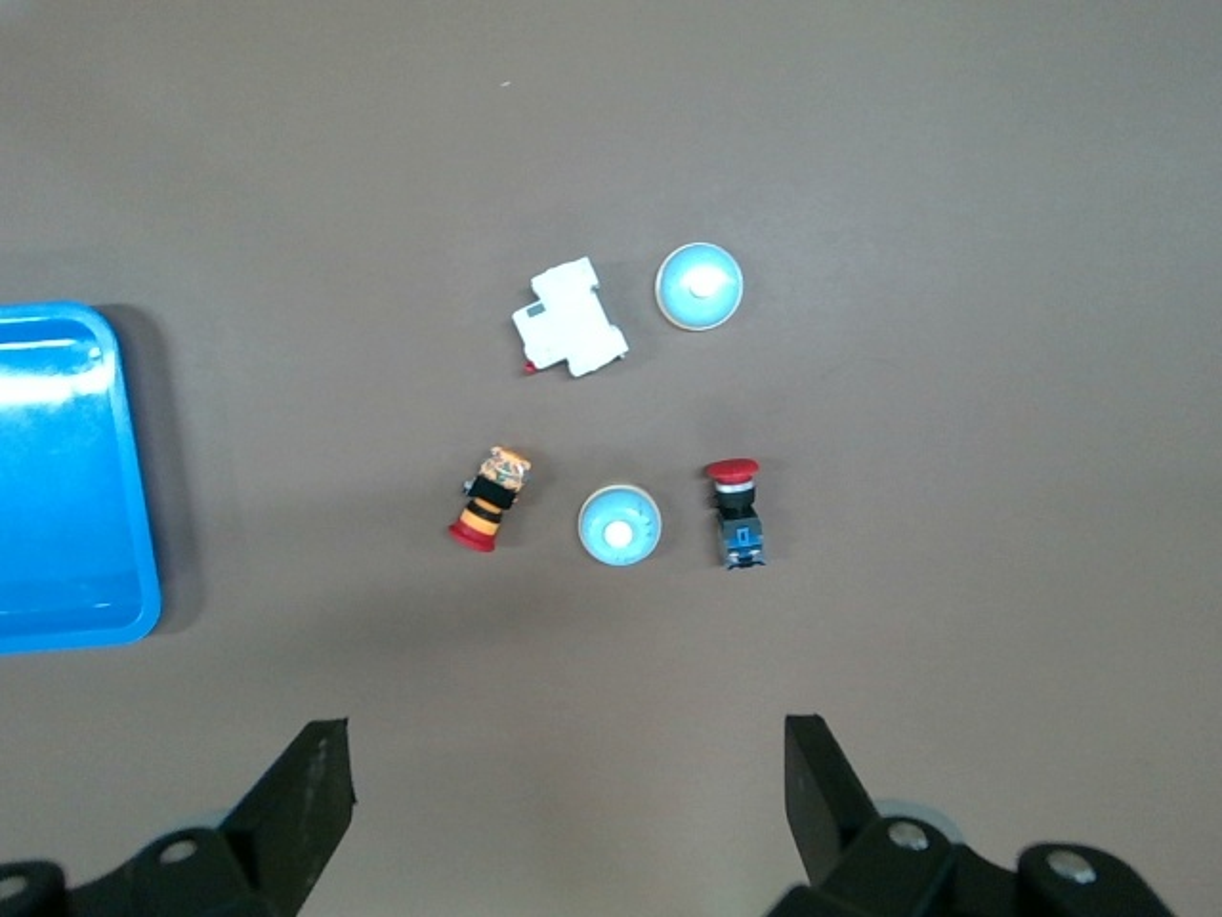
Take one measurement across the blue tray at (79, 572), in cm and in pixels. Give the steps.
Physical size ≈ 26.1 cm
Edges: (80, 306), (80, 646)
Size in pixels = 646 - 306 = 340 px
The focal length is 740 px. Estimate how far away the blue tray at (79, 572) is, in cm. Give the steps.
Distance = focal length · physical size / size in pixels = 740 · 26.1 / 340 = 56.8 cm
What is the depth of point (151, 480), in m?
0.58
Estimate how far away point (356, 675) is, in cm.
60.5
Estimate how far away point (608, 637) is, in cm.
59.9
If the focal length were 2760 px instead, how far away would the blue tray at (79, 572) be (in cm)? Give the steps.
Distance = focal length · physical size / size in pixels = 2760 · 26.1 / 340 = 211.9 cm
